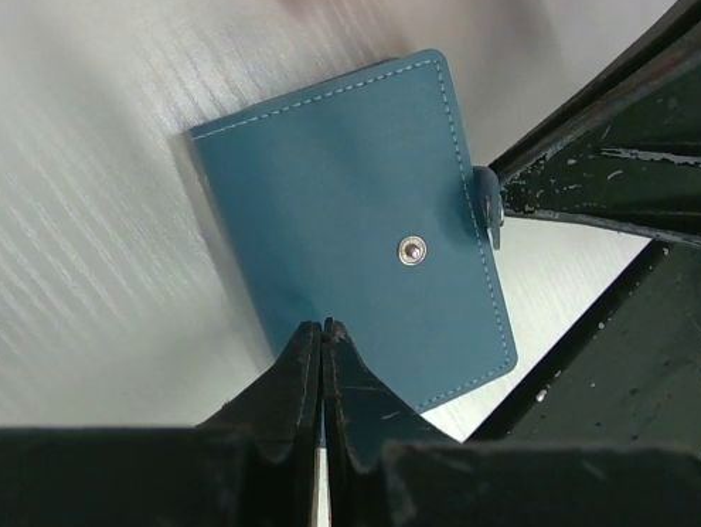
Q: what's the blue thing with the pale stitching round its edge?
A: it looks like a wallet or small folding cover with a snap fastener.
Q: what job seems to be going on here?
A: it looks like the snap strap on a blue wallet or cover is being handled, maybe to open or close it.
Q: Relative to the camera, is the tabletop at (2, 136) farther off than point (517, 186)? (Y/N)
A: N
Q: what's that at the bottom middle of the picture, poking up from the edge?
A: those are the dark pointed fingers of a gripper.
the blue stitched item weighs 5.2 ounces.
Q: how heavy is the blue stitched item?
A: 5.2 ounces
